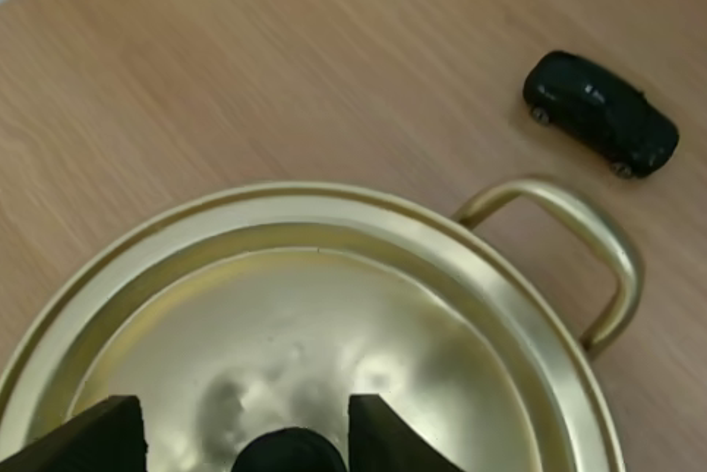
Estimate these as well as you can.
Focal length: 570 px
Next: overall length of the car. (Unit: centimeters)
Around 6.7 centimeters
For a two-finger grasp, how wide is the car? (Unit: centimeters)
Around 3.0 centimeters
